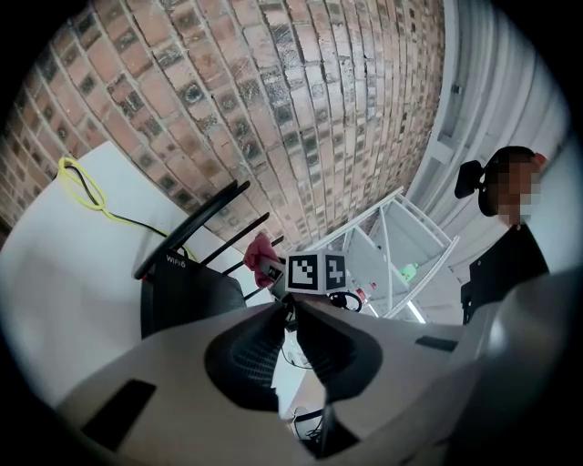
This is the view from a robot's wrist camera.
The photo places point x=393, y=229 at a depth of 1120 mm.
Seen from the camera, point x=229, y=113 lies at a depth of 254 mm.
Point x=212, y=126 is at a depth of 259 mm.
